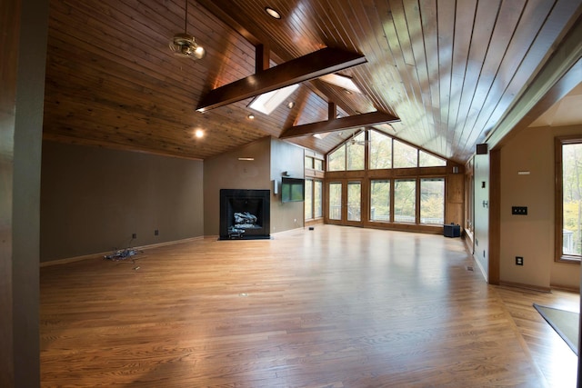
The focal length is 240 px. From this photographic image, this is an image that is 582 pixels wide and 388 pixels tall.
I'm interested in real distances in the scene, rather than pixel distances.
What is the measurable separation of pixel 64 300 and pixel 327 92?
576cm

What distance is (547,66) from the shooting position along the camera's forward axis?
1.66 metres

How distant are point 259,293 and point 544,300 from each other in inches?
145

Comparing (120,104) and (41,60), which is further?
(120,104)

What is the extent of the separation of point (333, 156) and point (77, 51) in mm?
8443

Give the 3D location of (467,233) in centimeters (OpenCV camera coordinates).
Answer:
(478, 106, 652)

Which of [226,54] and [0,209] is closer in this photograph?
[0,209]

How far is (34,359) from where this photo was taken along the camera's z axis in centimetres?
84

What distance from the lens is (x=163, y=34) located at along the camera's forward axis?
3131 mm

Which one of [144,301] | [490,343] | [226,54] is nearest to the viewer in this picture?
[490,343]

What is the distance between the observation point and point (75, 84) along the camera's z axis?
131 inches

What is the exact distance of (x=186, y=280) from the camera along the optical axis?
3709 millimetres

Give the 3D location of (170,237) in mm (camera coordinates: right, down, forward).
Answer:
(-3110, 1127, 6227)

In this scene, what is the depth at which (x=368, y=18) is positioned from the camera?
1873mm

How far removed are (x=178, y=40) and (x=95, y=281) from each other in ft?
11.8

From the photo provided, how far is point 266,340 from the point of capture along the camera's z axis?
2.22 m

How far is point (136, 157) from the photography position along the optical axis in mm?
5477

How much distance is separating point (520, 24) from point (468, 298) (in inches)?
122

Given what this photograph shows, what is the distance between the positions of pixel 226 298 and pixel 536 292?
4239 mm

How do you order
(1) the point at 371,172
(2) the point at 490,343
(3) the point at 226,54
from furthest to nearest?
(1) the point at 371,172, (3) the point at 226,54, (2) the point at 490,343

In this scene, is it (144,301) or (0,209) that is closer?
(0,209)

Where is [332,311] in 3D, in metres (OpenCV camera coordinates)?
(0.47, 1.34, 2.75)

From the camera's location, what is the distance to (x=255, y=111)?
5.69m
